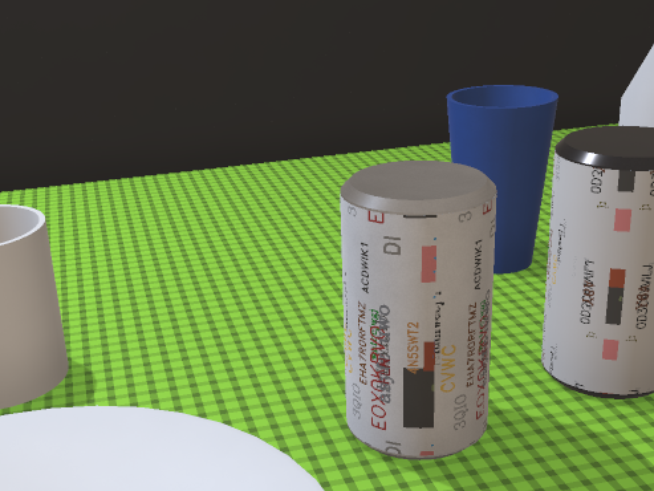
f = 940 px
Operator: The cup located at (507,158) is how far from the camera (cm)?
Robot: approx. 58.3 centimeters
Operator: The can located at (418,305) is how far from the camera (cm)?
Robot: approx. 38.9 centimeters
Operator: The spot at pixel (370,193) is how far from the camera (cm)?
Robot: approx. 38.8 centimeters
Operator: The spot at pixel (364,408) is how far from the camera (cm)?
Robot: approx. 41.9 centimeters
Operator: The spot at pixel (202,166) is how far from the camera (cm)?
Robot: approx. 87.3 centimeters
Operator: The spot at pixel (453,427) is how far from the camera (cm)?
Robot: approx. 41.3 centimeters
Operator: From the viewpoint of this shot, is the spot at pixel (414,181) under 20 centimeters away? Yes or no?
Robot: no
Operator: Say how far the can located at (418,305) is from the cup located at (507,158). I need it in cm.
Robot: approx. 22.2 centimeters
